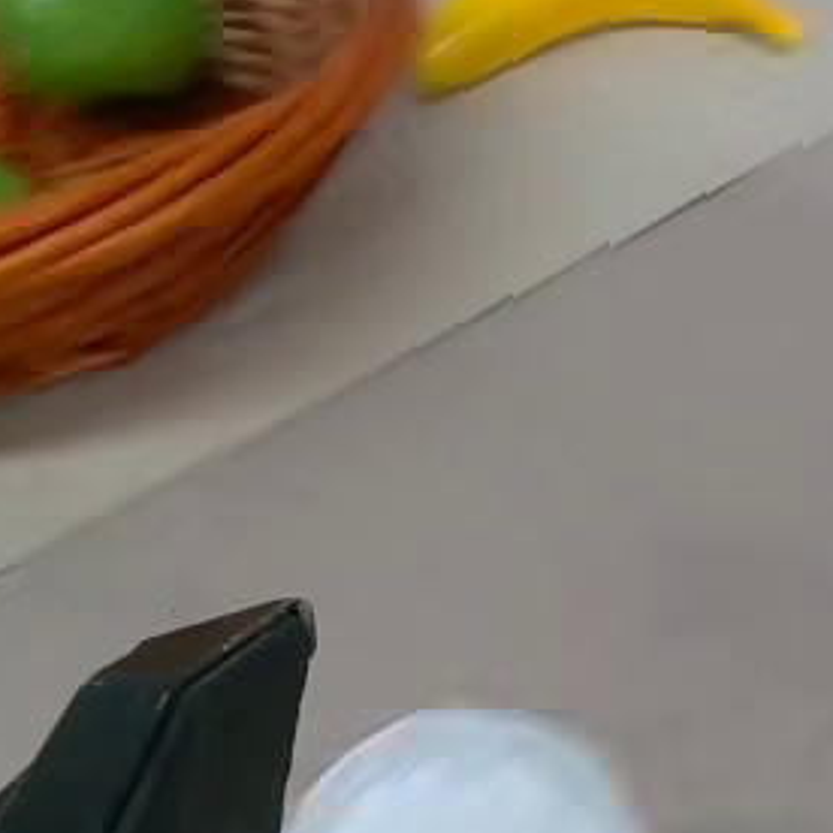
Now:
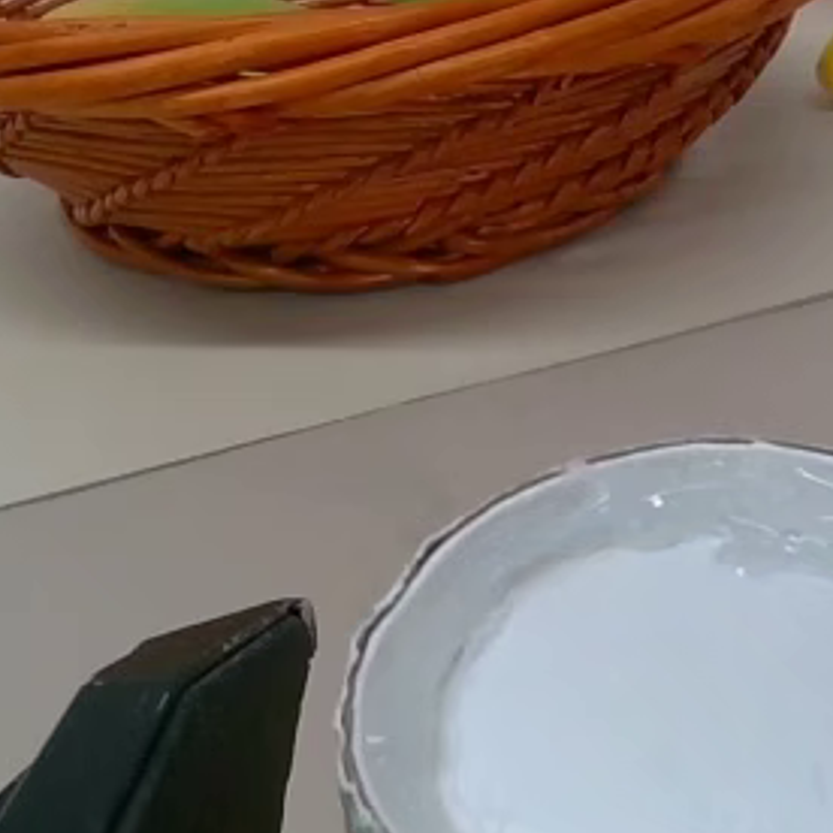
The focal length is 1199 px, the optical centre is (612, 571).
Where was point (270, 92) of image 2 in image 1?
out of view
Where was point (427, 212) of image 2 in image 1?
[96, 324]
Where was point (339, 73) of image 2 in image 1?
[8, 270]
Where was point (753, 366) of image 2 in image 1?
[401, 420]
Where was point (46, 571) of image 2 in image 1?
out of view
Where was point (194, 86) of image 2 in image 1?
out of view
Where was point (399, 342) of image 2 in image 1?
[98, 439]
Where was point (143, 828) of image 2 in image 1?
on the gripper
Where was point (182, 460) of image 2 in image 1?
out of view
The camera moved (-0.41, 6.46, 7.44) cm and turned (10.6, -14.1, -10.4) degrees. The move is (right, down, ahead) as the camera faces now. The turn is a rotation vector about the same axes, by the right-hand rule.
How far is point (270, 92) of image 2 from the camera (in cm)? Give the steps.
Same point in image 1: out of view, so can't triangulate
Estimated depth ≈ 23.4 cm
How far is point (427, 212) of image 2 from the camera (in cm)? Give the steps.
Same point in image 1: (96, 324)
Lens distortion: small
With the camera's turn undone = (96, 324) rotated by (-10.6, 14.1, 10.4) degrees = (454, 502)
Parallax in y = 502 − 212 = 290 px
Pixels from centre = 502 − 571 = -69 px
Depth = (focal length × move down − pixels from centre × move ahead) / parallax = (1199 × 6.46 − (-69) × 7.44) / 290 = (7745.54 − (-513.36)) / 290 = 8258.9 / 290 = 28.5 cm
